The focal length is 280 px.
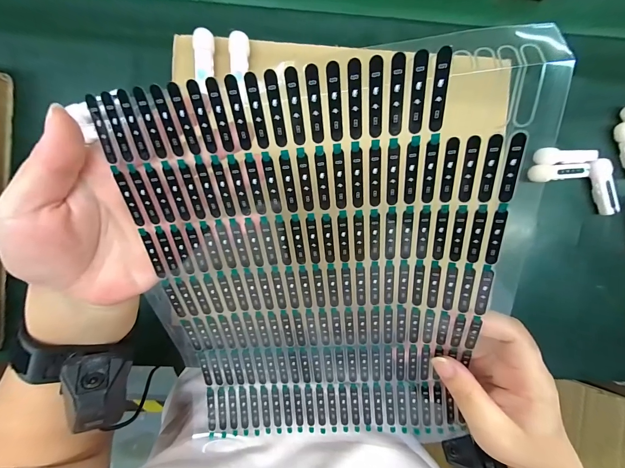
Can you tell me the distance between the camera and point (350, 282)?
17.9 cm

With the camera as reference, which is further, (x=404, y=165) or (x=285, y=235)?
(x=285, y=235)

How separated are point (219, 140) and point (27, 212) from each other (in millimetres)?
98

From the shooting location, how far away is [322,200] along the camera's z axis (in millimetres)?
152

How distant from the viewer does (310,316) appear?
0.196m

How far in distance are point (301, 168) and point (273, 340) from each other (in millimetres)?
134

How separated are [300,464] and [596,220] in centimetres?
41.0

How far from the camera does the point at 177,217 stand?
16.1cm

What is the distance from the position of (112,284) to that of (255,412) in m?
0.149

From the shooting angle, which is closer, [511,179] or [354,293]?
[511,179]

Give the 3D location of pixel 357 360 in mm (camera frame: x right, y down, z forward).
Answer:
(34, 97, 211)

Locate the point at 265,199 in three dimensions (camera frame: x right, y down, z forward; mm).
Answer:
(-26, -19, 153)

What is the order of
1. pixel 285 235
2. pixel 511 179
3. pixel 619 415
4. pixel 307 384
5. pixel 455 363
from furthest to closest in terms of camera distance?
pixel 619 415, pixel 307 384, pixel 455 363, pixel 285 235, pixel 511 179

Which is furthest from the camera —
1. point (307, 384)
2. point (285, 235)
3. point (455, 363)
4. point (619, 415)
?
point (619, 415)

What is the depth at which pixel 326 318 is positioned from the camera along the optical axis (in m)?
0.196

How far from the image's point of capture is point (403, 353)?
0.674 ft

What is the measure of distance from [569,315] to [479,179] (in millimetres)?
335

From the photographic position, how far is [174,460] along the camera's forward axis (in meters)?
0.206

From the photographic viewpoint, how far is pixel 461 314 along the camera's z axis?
6.89 inches

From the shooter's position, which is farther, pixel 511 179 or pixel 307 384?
pixel 307 384

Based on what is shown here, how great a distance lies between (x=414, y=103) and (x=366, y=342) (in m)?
0.160

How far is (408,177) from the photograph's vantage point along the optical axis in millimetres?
142

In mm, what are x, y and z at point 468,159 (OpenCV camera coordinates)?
(75, -36, 134)
